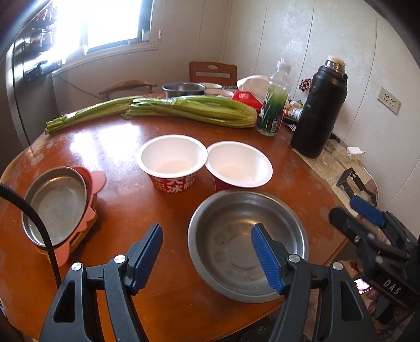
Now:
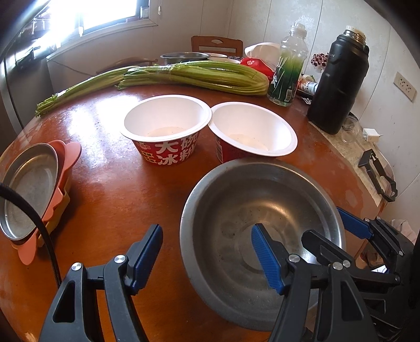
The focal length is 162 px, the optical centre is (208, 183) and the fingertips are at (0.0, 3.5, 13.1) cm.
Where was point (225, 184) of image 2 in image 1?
[218, 207]
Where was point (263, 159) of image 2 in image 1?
[245, 189]
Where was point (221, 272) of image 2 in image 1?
[216, 268]
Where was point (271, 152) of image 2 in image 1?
[252, 182]
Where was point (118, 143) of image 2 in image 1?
[132, 173]
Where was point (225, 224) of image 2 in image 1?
[217, 235]
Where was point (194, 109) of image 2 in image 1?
[194, 149]
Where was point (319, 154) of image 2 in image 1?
[298, 178]
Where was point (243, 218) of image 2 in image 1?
[231, 231]
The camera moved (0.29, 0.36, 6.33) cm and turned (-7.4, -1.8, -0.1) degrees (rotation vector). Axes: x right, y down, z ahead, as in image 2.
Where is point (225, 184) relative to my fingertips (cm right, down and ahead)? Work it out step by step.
In image 1: (218, 207)
Lens distortion: small
Without the rotation = (218, 207) rotated by (7.4, 1.8, 0.1) degrees = (223, 186)
Parallax in x = 223 - 225 = -2 px, too small to triangulate
Estimated depth ≈ 13.5 cm
Right of the camera = (x - centre x) · depth / focal length = (225 - 208) · 13.5 / 162 = 1.4 cm
Down from the camera = (y - centre y) · depth / focal length = (184 - 183) · 13.5 / 162 = 0.1 cm
From the fingertips = (right, down, depth) - fingertips = (1.4, 0.1, 13.5) - (0.0, 3.5, 13.1) = (1.4, -3.4, 0.4) cm
Between the fingers? no
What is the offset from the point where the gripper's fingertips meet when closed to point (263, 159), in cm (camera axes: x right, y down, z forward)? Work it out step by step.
In image 1: (245, 189)
Lens distortion: too large to triangulate
Estimated depth ≈ 14.6 cm
Right of the camera ≈ 5.2 cm
Down from the camera ≈ -2.4 cm
From the fingertips = (right, down, depth) - fingertips = (5.2, -2.4, 14.6) - (0.0, 3.5, 13.1) = (5.2, -5.9, 1.5) cm
Between the fingers? no
